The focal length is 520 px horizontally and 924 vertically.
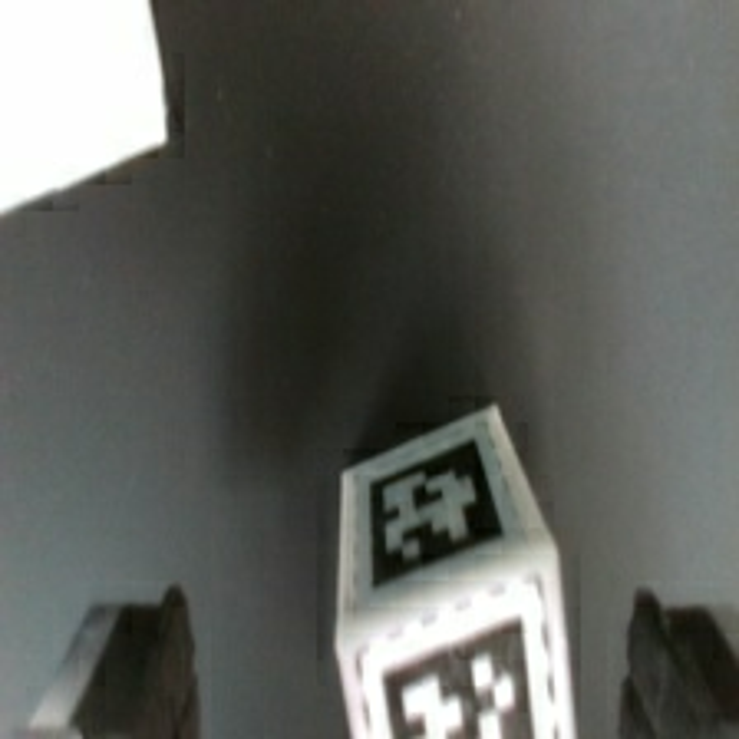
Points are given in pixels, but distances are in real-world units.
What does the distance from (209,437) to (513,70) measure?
6.6 centimetres

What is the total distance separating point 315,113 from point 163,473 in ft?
0.155

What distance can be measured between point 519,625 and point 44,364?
0.278 feet

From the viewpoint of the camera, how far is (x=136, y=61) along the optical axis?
86mm

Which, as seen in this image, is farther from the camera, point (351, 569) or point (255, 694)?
point (255, 694)

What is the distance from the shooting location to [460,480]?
87 millimetres

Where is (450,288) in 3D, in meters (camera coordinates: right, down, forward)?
(0.014, -0.008, 0.095)

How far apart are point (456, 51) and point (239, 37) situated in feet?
0.119

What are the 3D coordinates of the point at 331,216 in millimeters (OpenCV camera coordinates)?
(-8, -15, 92)

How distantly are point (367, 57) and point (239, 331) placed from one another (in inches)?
1.40

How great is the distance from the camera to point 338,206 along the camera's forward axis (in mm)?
92

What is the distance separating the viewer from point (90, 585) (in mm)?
102

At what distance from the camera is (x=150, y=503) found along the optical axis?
9.9 cm

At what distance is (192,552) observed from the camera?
10.1cm

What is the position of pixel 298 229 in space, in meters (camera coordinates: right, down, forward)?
(-0.013, -0.013, 0.092)

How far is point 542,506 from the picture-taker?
0.337 ft

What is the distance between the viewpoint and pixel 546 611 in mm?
72

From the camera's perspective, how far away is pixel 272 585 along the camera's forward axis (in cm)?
10.3

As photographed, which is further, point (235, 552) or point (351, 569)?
point (235, 552)

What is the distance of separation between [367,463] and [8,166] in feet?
0.223
